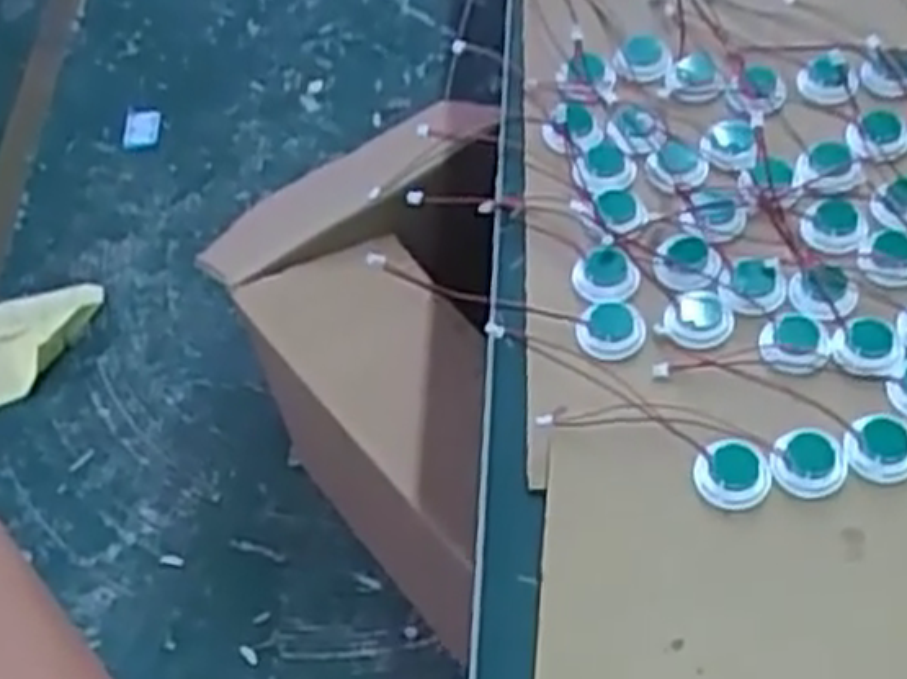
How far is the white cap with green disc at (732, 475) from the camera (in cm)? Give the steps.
Edges: (692, 475), (771, 475)
Physical size ≈ 2.4 cm
Apparent size = 771 − 692 = 79 px
Focal length ≈ 1240 px
Depth = focal length × physical size ÷ apparent size = 1240 × 2.4 ÷ 79 = 37.7 cm
